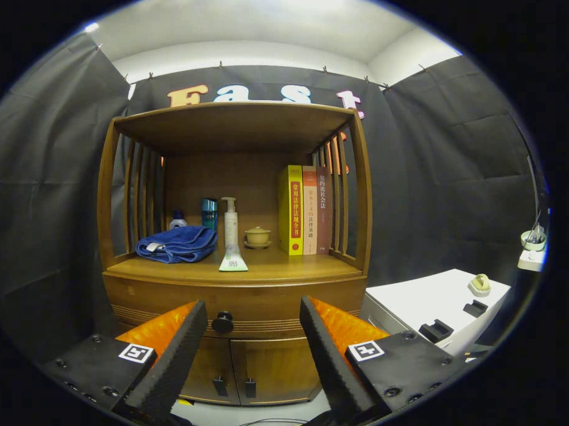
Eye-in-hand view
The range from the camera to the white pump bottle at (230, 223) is 61.6 cm.
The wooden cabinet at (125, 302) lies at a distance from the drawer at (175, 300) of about 11.7 cm.
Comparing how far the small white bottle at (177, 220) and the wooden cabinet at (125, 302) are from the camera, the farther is the small white bottle.
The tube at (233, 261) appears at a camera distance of 42.0 cm.
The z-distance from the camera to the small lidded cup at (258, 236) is 60.0 cm.
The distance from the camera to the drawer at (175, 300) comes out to 28.4 cm.
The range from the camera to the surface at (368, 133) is 116.2 cm.
